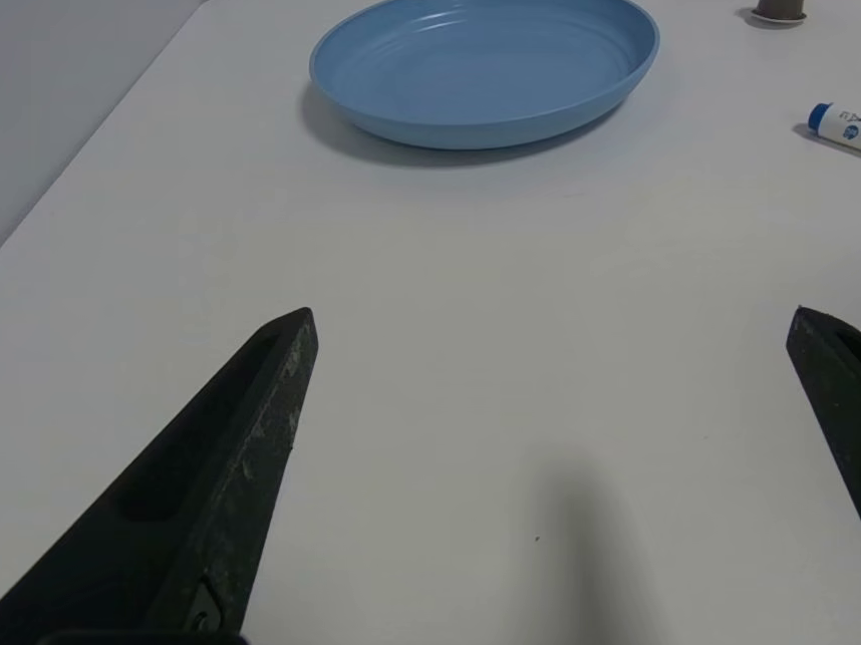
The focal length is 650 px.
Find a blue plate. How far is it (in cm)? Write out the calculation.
Pixel: (475, 65)
Edges: (312, 79), (656, 50)
Size in pixels = √((656 - 312)² + (79 - 50)²) = 345 px
True size ≈ 19.0 cm
Depth = focal length · true size / size in pixels = 650 · 19.0 / 345 = 35.8 cm
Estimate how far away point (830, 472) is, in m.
0.193
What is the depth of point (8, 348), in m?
0.257
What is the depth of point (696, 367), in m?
0.225
